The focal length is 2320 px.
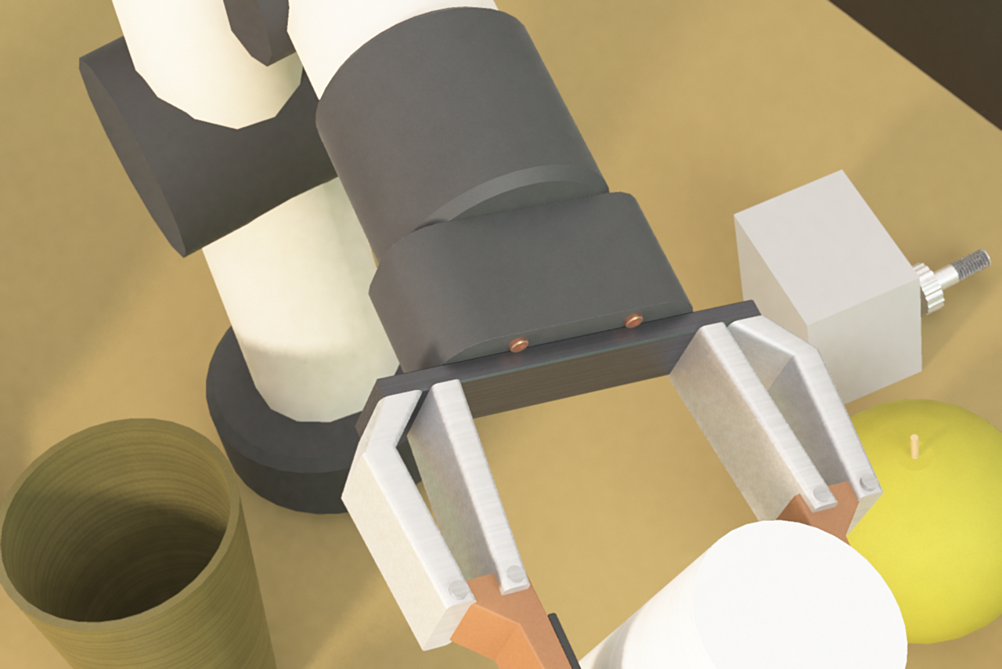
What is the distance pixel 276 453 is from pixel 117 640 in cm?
13.5

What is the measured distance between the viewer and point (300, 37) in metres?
0.64

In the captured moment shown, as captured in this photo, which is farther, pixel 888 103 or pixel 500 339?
pixel 888 103

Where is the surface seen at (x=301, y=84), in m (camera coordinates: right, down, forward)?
(-0.063, -0.079, 0.737)

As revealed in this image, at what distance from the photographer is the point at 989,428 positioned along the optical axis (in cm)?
77.5

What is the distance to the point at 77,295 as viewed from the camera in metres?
0.96

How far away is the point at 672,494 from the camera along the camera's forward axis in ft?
2.81

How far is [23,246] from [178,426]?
0.24 m

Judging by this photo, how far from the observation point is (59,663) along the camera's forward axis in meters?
0.85

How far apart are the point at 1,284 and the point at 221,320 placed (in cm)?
10.2

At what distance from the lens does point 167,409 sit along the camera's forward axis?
0.92 meters

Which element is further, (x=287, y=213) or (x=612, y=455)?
(x=612, y=455)

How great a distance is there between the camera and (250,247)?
783mm

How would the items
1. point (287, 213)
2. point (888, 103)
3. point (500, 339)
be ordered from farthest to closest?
point (888, 103)
point (287, 213)
point (500, 339)

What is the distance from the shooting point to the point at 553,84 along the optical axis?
2.048ft

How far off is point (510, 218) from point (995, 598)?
256mm

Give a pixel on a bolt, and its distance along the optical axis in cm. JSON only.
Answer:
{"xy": [947, 278], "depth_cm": 88.4}

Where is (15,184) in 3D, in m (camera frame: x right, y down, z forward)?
(-0.212, -0.065, 1.011)
